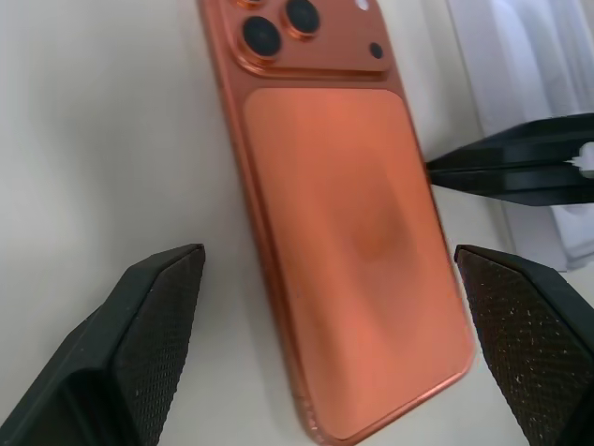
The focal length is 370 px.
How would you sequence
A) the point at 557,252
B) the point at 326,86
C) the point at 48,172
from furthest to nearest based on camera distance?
1. the point at 557,252
2. the point at 326,86
3. the point at 48,172

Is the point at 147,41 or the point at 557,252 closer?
the point at 147,41

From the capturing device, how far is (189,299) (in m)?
0.085

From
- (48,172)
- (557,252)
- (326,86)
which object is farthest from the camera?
(557,252)

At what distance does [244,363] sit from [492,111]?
15.7cm

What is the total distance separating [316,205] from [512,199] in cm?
8.5

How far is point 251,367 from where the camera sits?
105 mm

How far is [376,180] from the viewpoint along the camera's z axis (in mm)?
120

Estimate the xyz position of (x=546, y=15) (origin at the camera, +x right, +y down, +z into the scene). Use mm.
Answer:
(150, -125, 218)

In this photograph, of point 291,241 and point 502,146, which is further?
point 502,146

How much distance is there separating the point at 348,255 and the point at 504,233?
0.374 ft

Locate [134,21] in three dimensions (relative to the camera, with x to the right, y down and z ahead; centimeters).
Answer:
(-4.6, -5.8, 10.4)

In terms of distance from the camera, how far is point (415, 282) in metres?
0.120

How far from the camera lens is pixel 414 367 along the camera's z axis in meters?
0.114

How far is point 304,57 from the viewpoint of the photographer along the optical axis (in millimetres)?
112

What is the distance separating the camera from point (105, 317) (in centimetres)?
6.2

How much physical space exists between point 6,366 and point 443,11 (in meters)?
0.224

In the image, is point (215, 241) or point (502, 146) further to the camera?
point (502, 146)

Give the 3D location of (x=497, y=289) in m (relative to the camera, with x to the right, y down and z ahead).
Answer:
(0.044, 0.015, 0.080)

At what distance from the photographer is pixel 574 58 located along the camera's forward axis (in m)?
0.221

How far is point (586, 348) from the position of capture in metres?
0.056

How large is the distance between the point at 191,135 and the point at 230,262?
0.127ft
